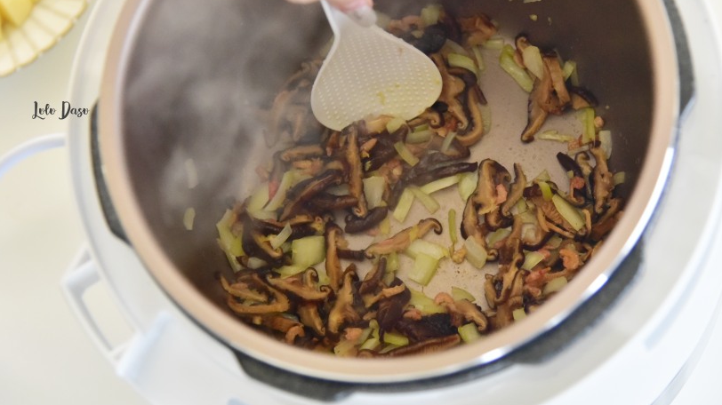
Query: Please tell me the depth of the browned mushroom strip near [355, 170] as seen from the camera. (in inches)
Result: 20.6 in or so.
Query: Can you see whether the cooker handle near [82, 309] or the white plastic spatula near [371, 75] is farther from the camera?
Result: That's the white plastic spatula.
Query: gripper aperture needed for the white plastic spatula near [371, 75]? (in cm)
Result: Around 6.4 cm, I'd say.
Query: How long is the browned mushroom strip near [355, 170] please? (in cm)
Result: Approximately 4.9 cm.
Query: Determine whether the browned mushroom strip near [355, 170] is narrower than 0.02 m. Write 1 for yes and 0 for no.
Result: 1
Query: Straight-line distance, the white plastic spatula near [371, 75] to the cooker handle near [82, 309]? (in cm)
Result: Roughly 19.0 cm in a straight line.
